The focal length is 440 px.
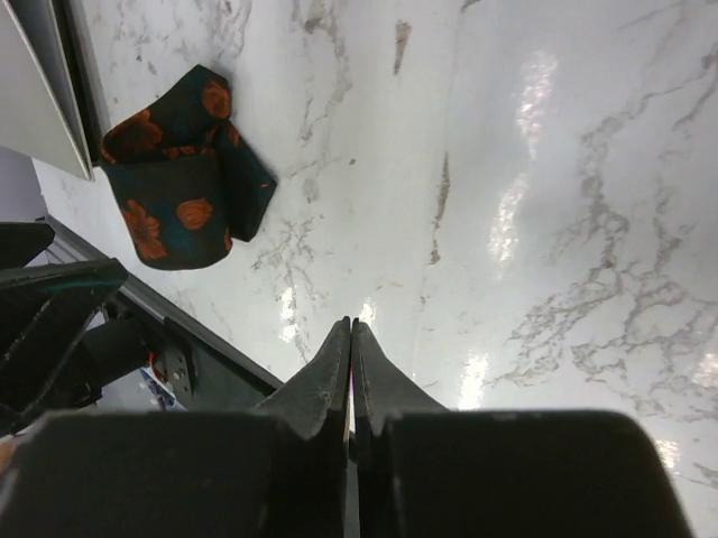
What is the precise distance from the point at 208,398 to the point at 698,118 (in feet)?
1.460

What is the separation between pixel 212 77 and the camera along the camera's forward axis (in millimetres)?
256

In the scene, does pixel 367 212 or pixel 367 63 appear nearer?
pixel 367 63

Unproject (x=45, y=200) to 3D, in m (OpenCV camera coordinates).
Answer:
(-0.422, -0.095, 0.588)

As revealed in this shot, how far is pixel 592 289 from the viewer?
16.8 centimetres

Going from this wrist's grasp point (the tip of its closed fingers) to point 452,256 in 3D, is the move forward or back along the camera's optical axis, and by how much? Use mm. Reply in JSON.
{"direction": "forward", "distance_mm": 55}

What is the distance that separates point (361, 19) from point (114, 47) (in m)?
0.242

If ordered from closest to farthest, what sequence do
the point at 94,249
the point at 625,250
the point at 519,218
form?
the point at 625,250 < the point at 519,218 < the point at 94,249

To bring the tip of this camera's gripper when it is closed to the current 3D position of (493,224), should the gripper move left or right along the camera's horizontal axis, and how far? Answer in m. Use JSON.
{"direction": "right", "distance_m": 0.059}

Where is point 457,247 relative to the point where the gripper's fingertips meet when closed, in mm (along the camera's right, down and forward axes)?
(48, -31, 52)

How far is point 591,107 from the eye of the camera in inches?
5.77

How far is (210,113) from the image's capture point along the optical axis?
10.56 inches

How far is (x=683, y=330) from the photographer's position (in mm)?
153

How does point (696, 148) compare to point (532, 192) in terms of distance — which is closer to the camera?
point (696, 148)

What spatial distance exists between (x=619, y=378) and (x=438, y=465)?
0.575ft

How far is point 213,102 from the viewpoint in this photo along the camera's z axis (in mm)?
262

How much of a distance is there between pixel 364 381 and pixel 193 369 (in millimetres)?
399

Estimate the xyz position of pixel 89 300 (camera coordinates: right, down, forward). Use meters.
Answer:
(-0.130, 0.015, 0.210)

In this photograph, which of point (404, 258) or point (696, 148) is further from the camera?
point (404, 258)

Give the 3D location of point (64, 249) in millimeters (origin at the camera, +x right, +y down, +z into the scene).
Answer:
(-409, -29, 607)

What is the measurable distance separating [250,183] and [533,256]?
0.565ft

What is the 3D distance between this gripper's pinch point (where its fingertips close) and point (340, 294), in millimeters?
116

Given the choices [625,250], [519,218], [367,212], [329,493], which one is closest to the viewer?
[329,493]

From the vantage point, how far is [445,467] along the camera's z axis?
32mm

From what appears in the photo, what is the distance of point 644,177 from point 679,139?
0.014 meters

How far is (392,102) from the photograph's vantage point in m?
0.195

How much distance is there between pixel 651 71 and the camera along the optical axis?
0.438 feet
